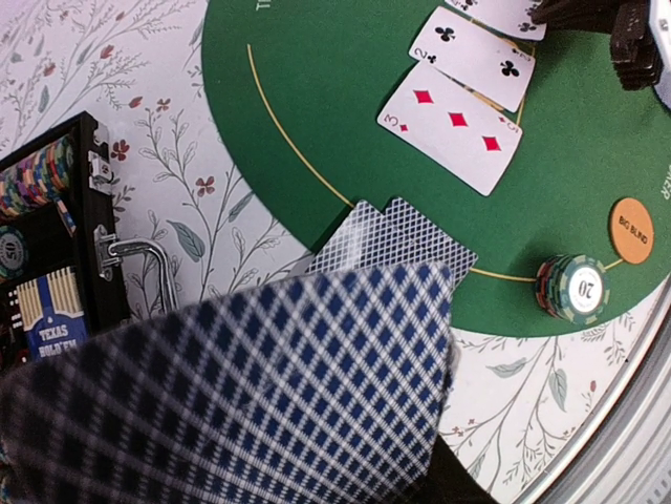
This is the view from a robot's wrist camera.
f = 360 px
measured depth of the surface at 56,374 (centimetres): 3.0
the surface at 132,191 to the surface at 261,188 straight line (centimetres): 9.4
depth of the surface at 261,188 (centimetres): 21.4
the surface at 125,186 camera range (centimetres): 21.9
the surface at 114,236 depth value (centimetres): 19.2
range the surface at 125,186 to the surface at 200,229 (centimetres): 7.0
the surface at 200,229 depth value (centimetres): 21.3
